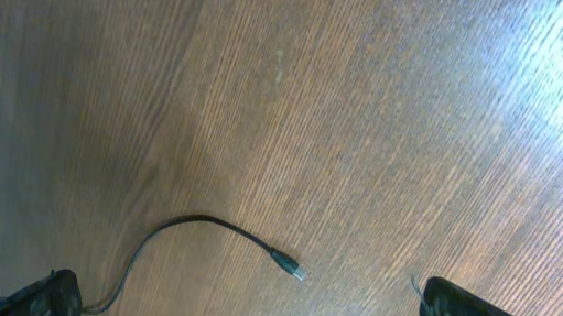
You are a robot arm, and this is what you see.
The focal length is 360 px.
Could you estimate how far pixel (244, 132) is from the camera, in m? 0.248 m
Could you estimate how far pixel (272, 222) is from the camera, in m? 0.262 m
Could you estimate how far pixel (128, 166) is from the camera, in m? 0.271 m
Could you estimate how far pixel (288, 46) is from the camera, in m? 0.228 m
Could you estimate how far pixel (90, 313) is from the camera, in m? 0.321 m
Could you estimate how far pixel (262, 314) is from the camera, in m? 0.285 m
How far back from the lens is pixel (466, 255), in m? 0.244 m
